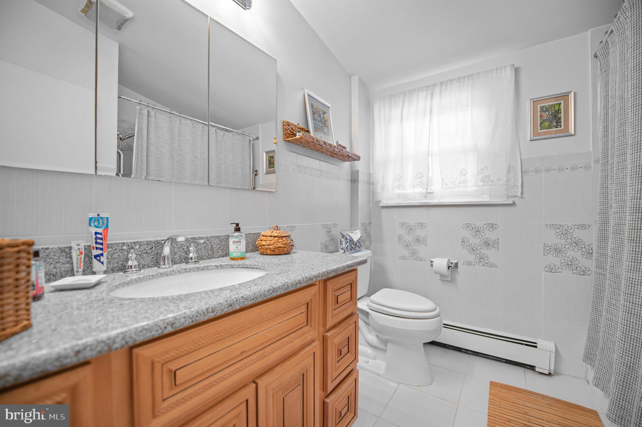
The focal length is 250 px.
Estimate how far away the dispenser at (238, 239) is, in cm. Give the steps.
Opposite edges: (237, 222), (237, 260)
Physical span ≈ 17.3 cm
Span in the image = 260 − 222 = 38 px
Distance = focal length × physical span ÷ span in the image = 250 × 17.3 ÷ 38 = 113.8 cm
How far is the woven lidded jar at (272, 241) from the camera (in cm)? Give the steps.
Opposite edges: (255, 242), (293, 242)
Physical span ≈ 18.4 cm
Span in the image = 293 − 255 = 38 px
Distance = focal length × physical span ÷ span in the image = 250 × 18.4 ÷ 38 = 121.1 cm
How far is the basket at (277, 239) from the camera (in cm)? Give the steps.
Opposite edges: (256, 244), (294, 244)
Physical span ≈ 18.6 cm
Span in the image = 294 − 256 = 38 px
Distance = focal length × physical span ÷ span in the image = 250 × 18.6 ÷ 38 = 122.4 cm
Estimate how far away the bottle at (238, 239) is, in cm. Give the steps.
Opposite edges: (237, 222), (237, 260)
Physical span ≈ 17.3 cm
Span in the image = 260 − 222 = 38 px
Distance = focal length × physical span ÷ span in the image = 250 × 17.3 ÷ 38 = 113.8 cm
